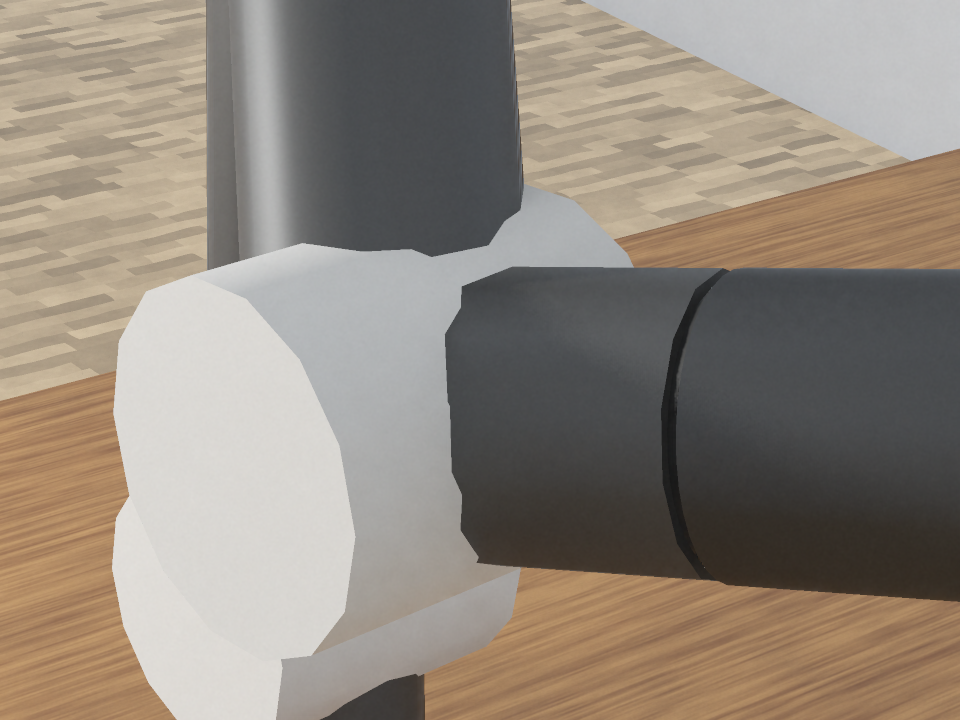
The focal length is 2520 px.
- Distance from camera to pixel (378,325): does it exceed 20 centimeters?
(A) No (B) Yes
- (B)
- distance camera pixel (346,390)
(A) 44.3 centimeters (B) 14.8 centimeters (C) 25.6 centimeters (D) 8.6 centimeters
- (A)
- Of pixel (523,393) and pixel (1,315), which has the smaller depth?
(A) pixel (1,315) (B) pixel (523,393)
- (B)
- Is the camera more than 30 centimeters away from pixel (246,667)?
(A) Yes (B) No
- (A)
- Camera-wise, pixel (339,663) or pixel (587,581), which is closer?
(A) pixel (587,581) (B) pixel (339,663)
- (B)
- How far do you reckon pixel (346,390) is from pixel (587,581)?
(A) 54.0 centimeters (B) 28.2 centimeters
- (A)
